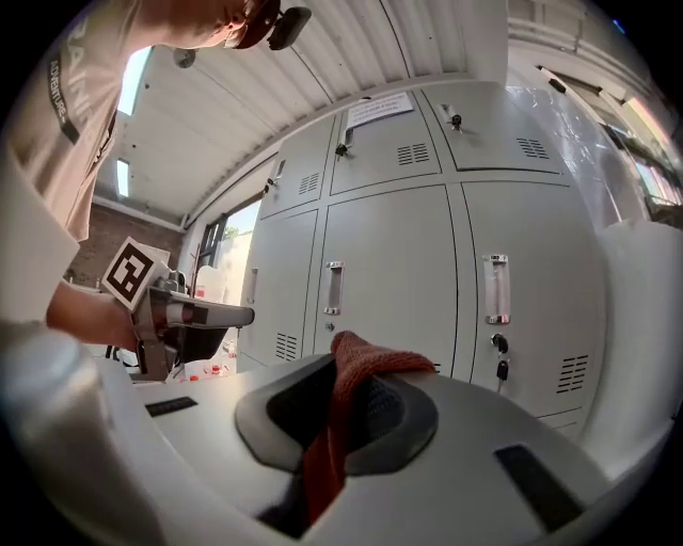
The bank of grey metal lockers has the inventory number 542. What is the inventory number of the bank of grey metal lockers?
The inventory number of the bank of grey metal lockers is 542.
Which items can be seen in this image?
Visible items include grey metal lockers, door handles, keys, a paper sign, a black-and-white square marker, a reddish-brown fabric item, a gripper, ceiling lights and part of a person.
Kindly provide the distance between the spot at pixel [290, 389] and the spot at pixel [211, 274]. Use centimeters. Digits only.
166.5
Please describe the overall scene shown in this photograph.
The photograph is a wide-angle view of a room with a bank of grey metal compartments fitted with handles, locks and ventilation slots. A gripper holding a reddish-brown fabric item is in the foreground, while a person's arm and a device bearing a black-and-white square marker appear on the left. The ceiling is pale and ribbed, and bright light enters through an opening in the background.
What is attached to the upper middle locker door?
A white paper sign with printed text is attached to the upper middle locker door.
